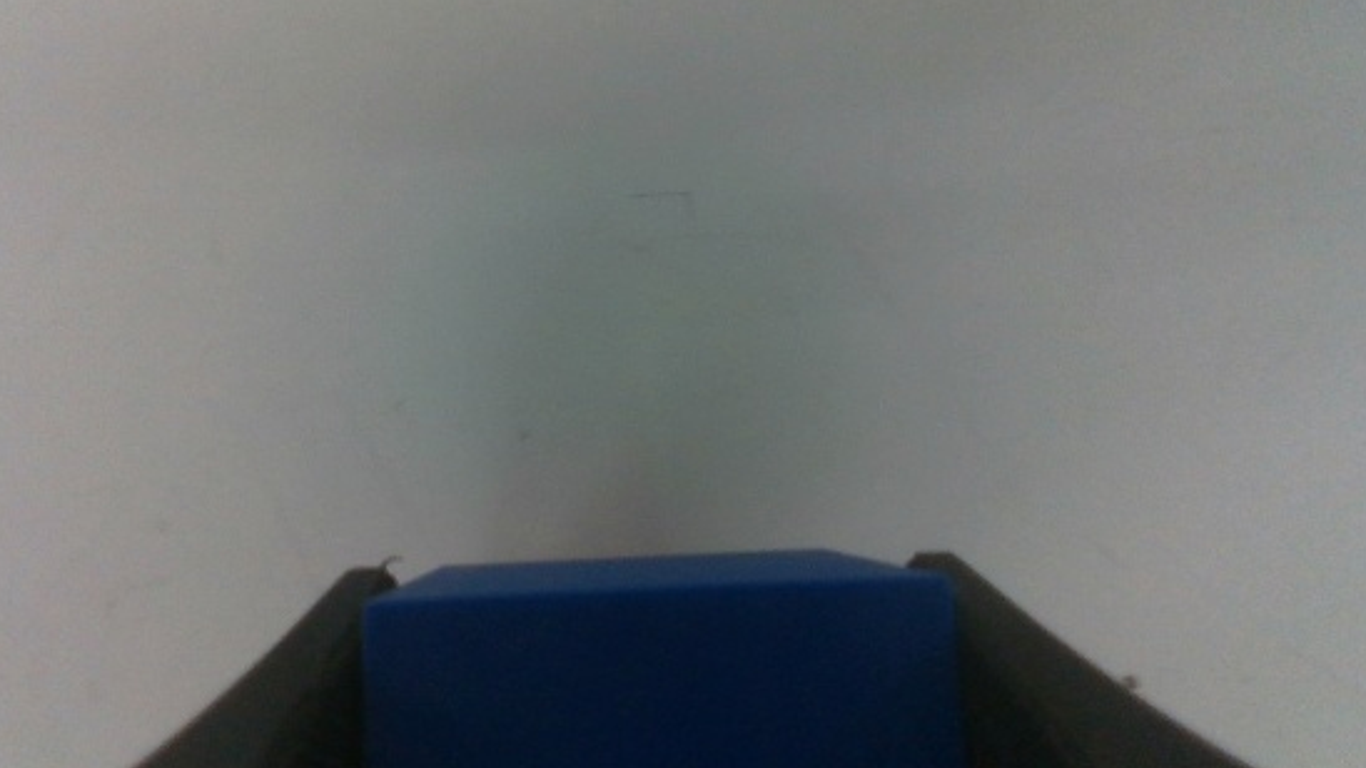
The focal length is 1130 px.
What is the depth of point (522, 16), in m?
0.29
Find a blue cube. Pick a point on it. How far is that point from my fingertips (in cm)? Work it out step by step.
Where the fingertips would meet: at (654, 653), depth ~ 11.9 cm
Blue cube: at (681, 681), depth ~ 10.1 cm
Ahead = object depth - fingertip depth = 10.1 - 11.9 = -1.8 cm
Right of the fingertips ~ 0.2 cm
Down from the fingertips ~ -0.2 cm
Distance = sqrt(ahead**2 + right**2 + down**2) = sqrt((-1.8)**2 + 0.2**2 + (-0.2)**2) = 1.8 cm
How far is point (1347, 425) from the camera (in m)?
0.28
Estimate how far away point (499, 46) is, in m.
0.29
